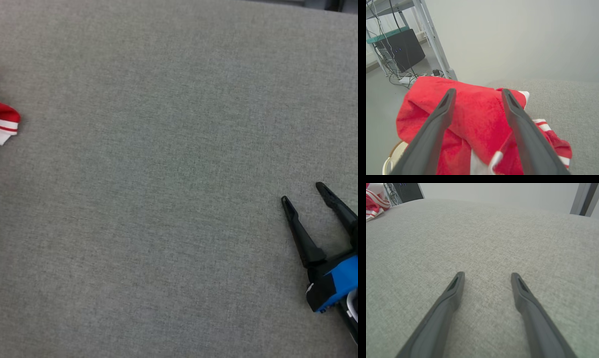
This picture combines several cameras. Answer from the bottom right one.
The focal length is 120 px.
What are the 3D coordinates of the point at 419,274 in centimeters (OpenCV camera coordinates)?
(-6.2, 0.4, 12.0)

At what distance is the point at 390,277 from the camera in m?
0.12

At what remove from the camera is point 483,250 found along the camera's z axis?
0.444 ft

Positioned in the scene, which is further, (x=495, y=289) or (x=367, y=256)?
(x=367, y=256)

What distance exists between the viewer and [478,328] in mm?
77

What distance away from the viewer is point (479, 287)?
10.0 centimetres

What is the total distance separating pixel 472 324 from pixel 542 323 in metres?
0.04

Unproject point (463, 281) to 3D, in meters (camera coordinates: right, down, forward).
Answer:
(-0.016, 0.008, 0.099)

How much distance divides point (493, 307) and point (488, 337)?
0.067 ft

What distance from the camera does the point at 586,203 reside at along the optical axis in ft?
1.26

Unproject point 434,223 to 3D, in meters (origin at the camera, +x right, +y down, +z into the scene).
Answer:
(-0.088, -0.086, 0.219)

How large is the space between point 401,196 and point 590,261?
6.691 ft

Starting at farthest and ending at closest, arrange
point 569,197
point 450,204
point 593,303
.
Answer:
point 569,197, point 450,204, point 593,303

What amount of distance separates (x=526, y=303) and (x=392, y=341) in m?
0.09

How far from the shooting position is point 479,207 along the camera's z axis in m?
0.26

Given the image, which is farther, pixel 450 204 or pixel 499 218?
pixel 450 204

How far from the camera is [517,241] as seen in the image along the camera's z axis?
0.460 ft

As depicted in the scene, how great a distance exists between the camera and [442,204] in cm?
31.4

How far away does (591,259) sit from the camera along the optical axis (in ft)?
0.34

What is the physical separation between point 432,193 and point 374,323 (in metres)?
1.02

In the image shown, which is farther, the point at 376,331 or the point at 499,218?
the point at 499,218

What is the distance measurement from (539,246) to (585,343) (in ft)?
0.31

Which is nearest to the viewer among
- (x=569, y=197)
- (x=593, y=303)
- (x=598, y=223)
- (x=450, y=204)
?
(x=593, y=303)
